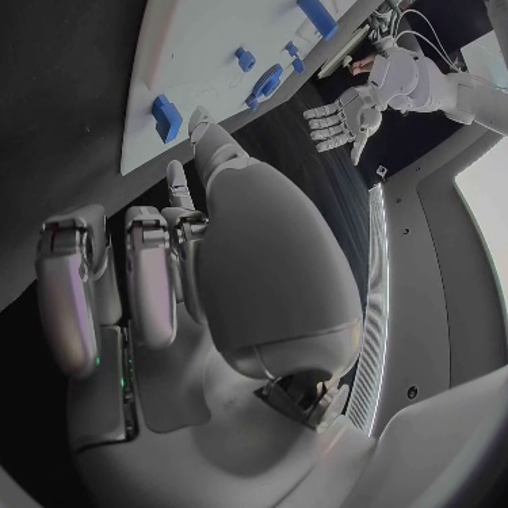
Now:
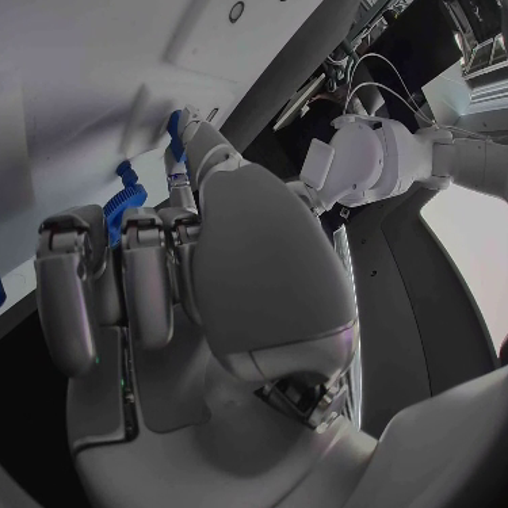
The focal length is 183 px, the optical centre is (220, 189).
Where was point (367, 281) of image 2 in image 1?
[400, 239]
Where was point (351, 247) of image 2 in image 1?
[386, 205]
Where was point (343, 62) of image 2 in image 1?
[387, 15]
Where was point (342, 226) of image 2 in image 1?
[378, 185]
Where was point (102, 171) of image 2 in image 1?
[287, 40]
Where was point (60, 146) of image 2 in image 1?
[300, 12]
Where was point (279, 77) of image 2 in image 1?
[347, 19]
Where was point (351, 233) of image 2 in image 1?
[387, 192]
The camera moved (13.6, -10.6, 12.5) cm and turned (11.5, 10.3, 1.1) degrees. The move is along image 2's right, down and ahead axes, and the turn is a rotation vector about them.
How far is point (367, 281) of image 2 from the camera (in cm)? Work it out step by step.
In image 1: (400, 239)
Lens distortion: too large to triangulate
Depth by eye: about 170.0 cm
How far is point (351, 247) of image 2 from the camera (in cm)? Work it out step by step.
In image 1: (386, 205)
Lens distortion: too large to triangulate
Depth by eye: about 236.7 cm
